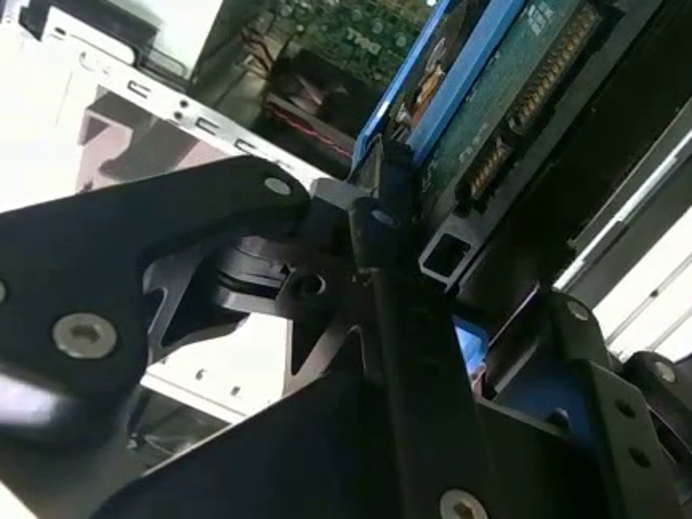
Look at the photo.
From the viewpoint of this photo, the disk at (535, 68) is 112 millimetres away.
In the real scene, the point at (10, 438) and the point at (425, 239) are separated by 82 millimetres, point to point.
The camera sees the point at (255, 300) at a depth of 110 millimetres.
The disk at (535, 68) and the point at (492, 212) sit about 28 millimetres from each other.
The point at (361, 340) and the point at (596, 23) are 67 millimetres apart.
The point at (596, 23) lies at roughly 104 millimetres from the camera.
